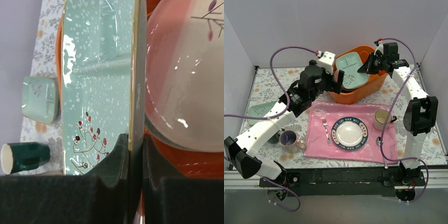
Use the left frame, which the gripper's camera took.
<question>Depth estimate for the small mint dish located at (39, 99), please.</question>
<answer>Somewhere near 67.6 cm.</answer>
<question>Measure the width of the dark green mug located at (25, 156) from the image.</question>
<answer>I'd put it at 8.0 cm.</answer>
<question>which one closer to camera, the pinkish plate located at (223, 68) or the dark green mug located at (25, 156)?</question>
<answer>It's the pinkish plate.</answer>
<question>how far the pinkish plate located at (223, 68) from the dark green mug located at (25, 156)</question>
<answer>55.0 cm or so.</answer>
